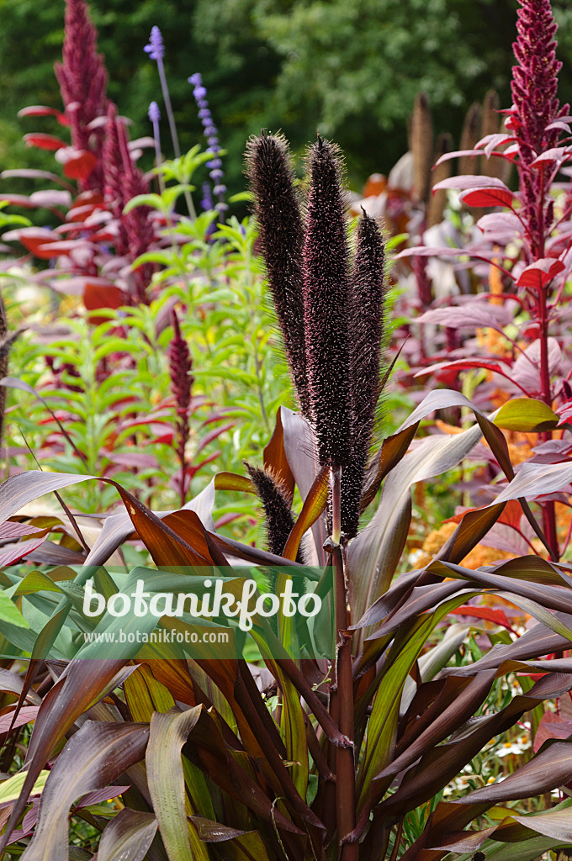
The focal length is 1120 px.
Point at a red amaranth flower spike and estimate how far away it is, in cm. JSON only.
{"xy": [122, 192], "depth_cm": 166.1}
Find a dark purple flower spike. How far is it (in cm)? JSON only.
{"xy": [364, 361], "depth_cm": 66.9}
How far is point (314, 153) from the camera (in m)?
0.64
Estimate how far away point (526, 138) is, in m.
0.90
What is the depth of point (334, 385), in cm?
63.1
